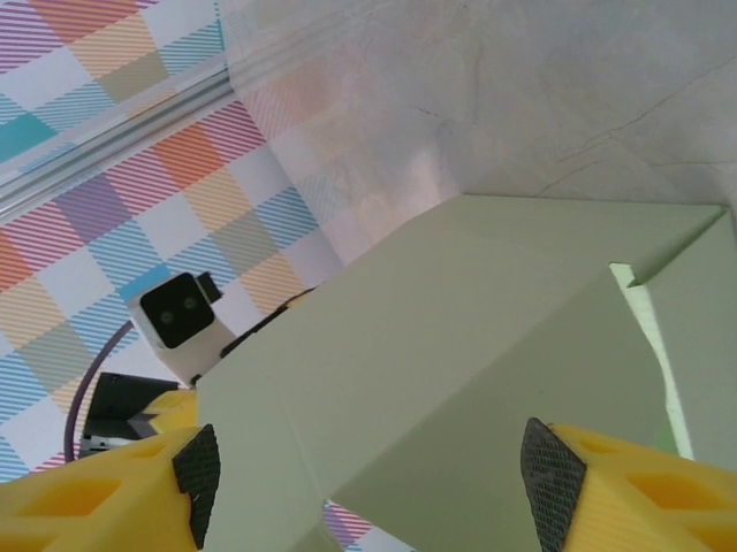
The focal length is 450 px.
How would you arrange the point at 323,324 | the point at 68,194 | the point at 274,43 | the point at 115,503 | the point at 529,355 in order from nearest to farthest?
the point at 115,503 → the point at 529,355 → the point at 323,324 → the point at 274,43 → the point at 68,194

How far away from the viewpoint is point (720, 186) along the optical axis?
0.130 meters

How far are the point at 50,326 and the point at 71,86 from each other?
381mm

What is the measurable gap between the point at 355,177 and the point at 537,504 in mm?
372

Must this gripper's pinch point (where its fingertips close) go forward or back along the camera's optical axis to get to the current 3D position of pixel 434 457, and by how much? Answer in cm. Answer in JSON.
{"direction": "forward", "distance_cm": 2.6}

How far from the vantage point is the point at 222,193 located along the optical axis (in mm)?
777

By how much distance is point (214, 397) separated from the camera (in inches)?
7.78

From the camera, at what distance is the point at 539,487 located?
0.085 meters

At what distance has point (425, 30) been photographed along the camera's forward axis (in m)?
0.208

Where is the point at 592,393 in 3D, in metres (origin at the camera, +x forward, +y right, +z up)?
(0.133, 0.068, -0.034)

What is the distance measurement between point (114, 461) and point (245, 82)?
62.0 cm

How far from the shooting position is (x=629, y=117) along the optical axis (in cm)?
14.3

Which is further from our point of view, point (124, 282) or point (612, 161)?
point (124, 282)

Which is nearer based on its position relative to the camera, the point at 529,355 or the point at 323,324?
the point at 529,355

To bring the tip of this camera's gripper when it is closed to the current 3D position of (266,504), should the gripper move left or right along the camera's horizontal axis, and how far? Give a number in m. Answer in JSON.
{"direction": "left", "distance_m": 0.028}

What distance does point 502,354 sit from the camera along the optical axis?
0.410 ft

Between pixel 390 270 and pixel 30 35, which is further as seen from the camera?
pixel 30 35

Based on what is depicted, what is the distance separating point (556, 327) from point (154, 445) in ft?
0.347

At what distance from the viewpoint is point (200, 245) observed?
0.770 metres

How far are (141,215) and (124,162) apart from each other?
9.0cm

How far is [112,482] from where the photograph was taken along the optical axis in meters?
0.069

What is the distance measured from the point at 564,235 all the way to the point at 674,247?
0.037 metres

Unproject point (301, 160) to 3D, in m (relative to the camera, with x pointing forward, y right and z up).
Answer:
(0.592, -0.081, 0.154)

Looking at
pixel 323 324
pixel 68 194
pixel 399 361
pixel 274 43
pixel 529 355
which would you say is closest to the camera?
pixel 529 355

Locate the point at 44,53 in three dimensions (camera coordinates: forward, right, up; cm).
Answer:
(47.9, -34.1, 24.0)

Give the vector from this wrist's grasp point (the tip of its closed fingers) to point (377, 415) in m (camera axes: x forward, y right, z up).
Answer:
(0.037, 0.003, -0.005)

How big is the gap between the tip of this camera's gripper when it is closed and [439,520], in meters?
0.043
